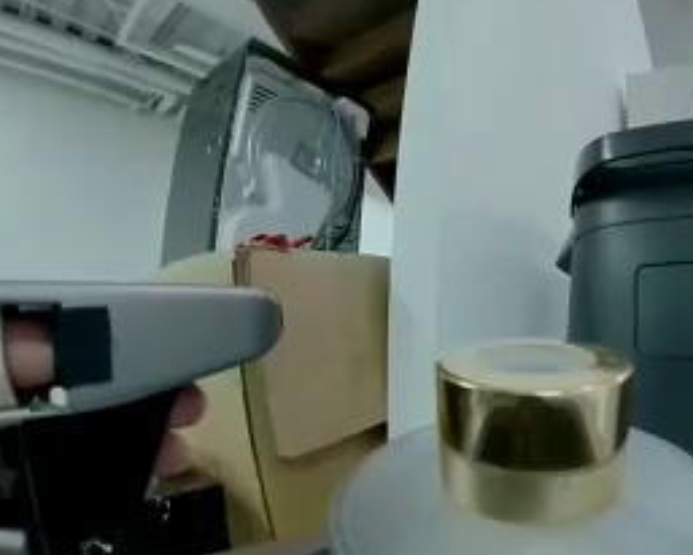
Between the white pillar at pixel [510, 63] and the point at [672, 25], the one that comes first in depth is the white pillar at pixel [510, 63].
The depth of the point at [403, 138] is 664mm.
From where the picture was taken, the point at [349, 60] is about 2069mm away.
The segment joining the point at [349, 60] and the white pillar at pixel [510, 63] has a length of 1505mm.
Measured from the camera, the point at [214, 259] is 575mm away.
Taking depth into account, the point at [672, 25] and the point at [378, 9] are 4287mm apart.
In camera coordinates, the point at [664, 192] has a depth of 406mm.
